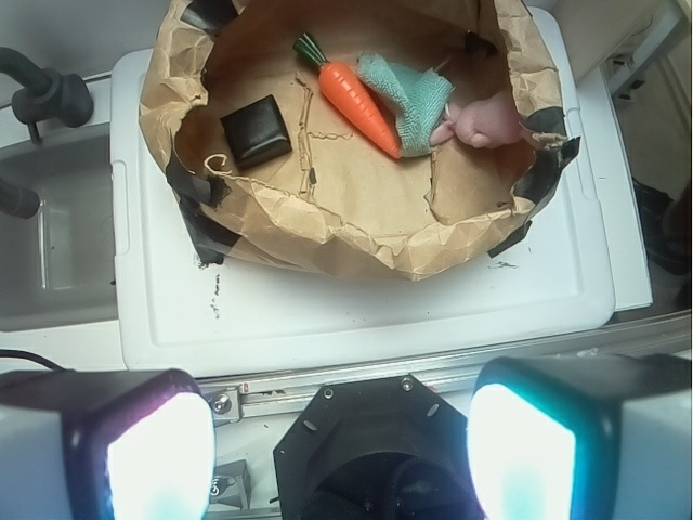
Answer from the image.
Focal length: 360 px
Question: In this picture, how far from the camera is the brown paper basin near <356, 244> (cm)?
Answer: The depth is 17.4 cm.

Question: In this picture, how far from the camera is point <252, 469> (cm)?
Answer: The depth is 28.2 cm.

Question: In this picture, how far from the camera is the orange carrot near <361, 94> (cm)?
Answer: The depth is 28.7 cm.

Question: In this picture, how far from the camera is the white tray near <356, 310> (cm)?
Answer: The depth is 29.2 cm.

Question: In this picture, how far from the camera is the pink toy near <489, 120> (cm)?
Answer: The depth is 25.7 cm.

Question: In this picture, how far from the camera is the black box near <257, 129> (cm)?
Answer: The depth is 28.2 cm.

